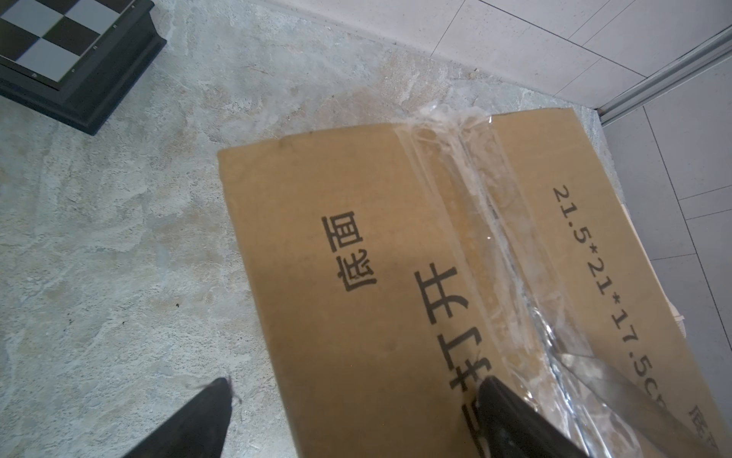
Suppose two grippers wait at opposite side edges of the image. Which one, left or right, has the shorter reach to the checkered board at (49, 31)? Left.
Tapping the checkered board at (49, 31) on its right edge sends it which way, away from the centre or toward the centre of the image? Away from the centre.
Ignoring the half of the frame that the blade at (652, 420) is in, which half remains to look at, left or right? Left.
